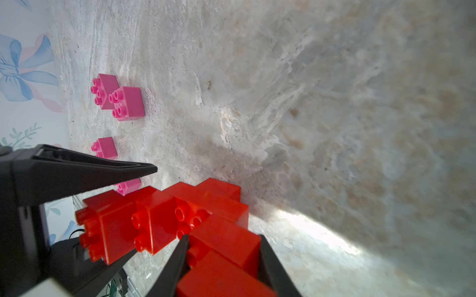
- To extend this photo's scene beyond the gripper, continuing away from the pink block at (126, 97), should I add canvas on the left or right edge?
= right
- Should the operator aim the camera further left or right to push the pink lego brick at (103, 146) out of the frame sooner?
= right
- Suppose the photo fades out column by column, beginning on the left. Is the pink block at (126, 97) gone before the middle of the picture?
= yes
